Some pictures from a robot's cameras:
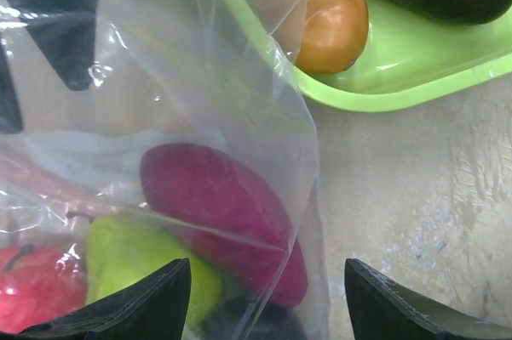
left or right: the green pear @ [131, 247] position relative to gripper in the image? left
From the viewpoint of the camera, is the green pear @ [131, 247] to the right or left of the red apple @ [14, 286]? right
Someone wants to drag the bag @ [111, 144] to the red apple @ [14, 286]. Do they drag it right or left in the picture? left
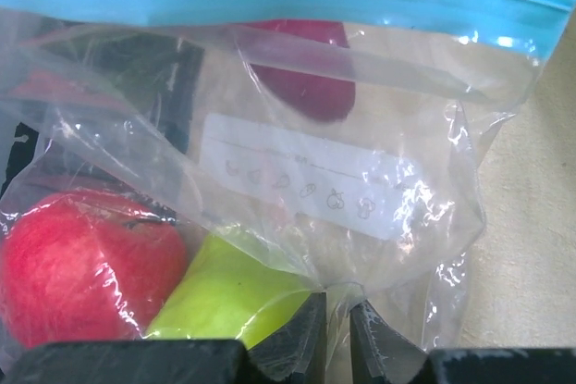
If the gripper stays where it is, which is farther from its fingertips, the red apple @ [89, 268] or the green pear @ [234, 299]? the red apple
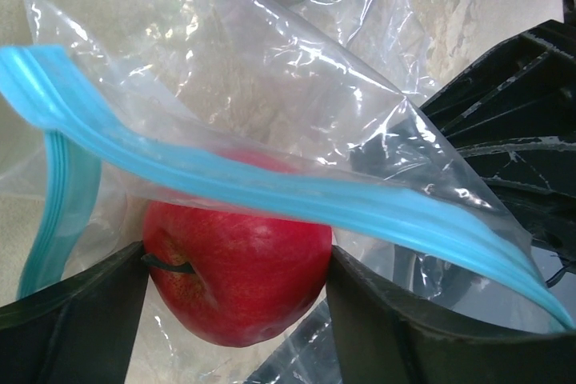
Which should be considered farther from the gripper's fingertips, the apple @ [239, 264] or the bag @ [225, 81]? the bag
